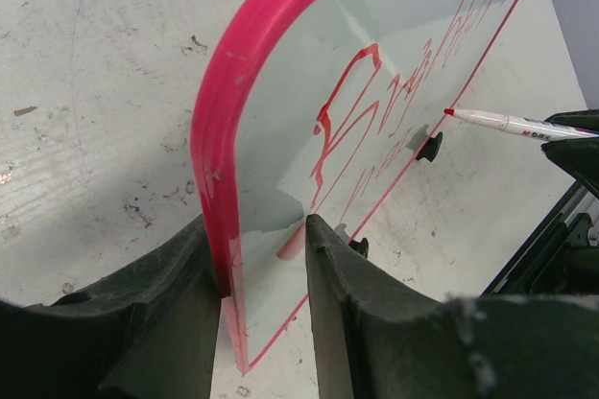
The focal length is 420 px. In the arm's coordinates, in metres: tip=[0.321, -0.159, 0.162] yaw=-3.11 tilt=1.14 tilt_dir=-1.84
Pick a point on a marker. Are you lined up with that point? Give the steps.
Marker: at (520, 126)
Spot straight below the gripper: (149, 229)
Gap right in the picture ~ 0.147 m
Gap up in the picture ~ 0.054 m
Picture right, in the arm's axes = (cos(yaw), sin(yaw)) = (cos(-3.11), sin(-3.11)) = (-1.000, -0.032)
Picture up, in the arm's axes = (-sin(yaw), cos(yaw)) = (0.032, -1.000)
Move = gap right * picture right + gap up * picture up = 0.147 * (-1.000, -0.032) + 0.054 * (0.032, -1.000) = (-0.145, -0.059) m
Target = tip + move = (0.321, -0.159) + (-0.145, -0.059) = (0.176, -0.218) m
Distance to move = sqrt((-0.145)**2 + (-0.059)**2) = 0.157 m
Lined up (within 0.02 m)? 0.157 >= 0.02, so no
